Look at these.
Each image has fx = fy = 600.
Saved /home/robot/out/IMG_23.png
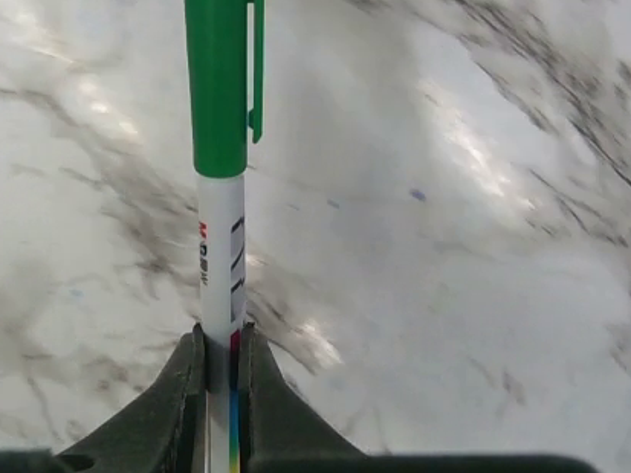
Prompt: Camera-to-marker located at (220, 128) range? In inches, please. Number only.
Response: 4.6

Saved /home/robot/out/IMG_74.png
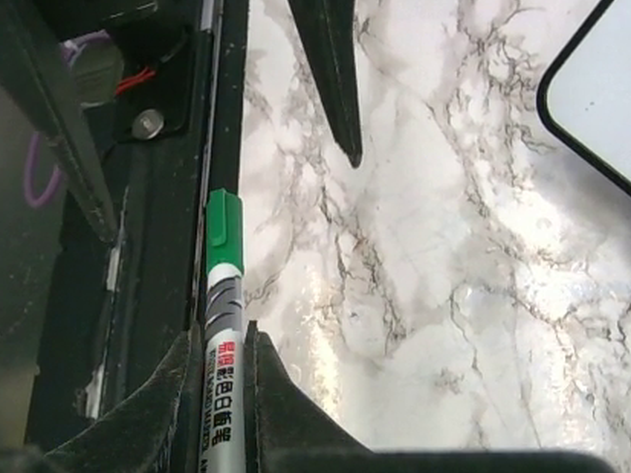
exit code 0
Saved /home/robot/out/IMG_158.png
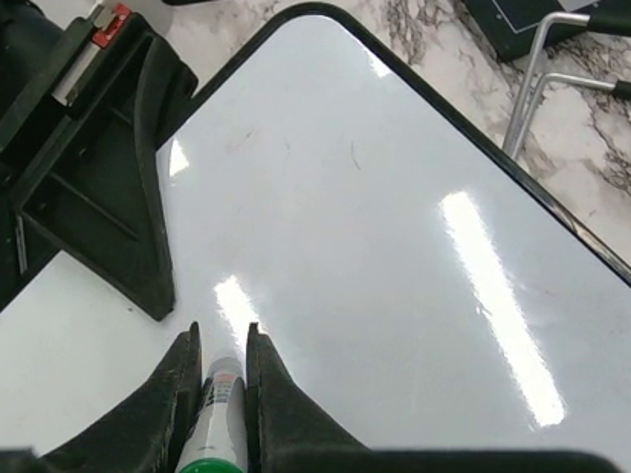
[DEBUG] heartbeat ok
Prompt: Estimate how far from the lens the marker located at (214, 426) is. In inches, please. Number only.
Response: 3.7

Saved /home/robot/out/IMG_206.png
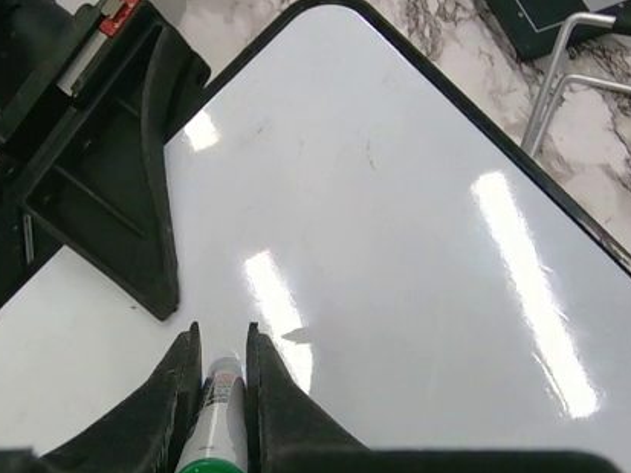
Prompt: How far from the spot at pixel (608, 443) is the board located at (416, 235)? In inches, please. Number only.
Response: 3.9

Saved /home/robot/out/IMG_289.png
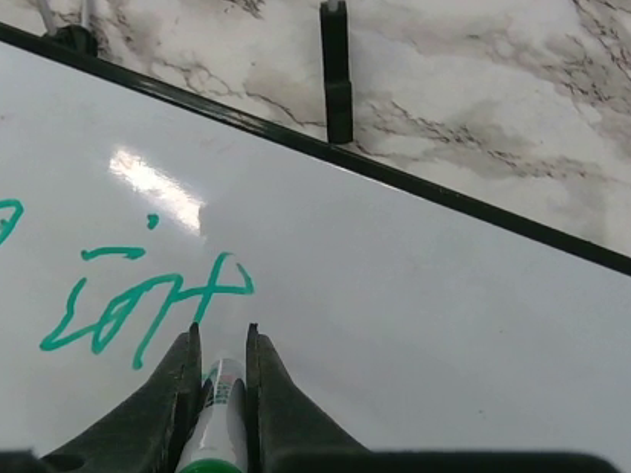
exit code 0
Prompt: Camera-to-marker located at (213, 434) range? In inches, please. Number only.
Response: 3.5

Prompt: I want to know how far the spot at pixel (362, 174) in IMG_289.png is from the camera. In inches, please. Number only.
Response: 7.8

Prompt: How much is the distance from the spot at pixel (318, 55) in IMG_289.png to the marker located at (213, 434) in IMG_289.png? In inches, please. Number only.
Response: 11.0

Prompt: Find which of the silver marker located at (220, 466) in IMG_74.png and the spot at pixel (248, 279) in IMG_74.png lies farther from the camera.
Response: spot at pixel (248, 279) in IMG_74.png

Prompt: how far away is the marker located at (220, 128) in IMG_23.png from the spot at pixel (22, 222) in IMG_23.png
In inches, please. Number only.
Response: 4.9

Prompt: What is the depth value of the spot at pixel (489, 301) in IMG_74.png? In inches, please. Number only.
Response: 14.5

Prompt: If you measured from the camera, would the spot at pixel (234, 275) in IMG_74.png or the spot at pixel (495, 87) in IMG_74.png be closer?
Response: spot at pixel (234, 275) in IMG_74.png

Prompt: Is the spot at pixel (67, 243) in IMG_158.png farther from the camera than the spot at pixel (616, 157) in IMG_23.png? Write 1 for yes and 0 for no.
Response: 1

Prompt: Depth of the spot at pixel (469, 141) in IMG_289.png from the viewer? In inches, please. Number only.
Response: 12.7

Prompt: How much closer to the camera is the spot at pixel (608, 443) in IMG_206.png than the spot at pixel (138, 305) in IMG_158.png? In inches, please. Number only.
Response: 1.4

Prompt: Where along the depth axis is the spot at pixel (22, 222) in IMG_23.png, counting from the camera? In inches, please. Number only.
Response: 8.1

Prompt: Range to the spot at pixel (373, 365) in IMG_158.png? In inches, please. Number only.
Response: 9.4

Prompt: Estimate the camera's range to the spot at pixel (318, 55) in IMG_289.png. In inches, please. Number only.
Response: 13.3

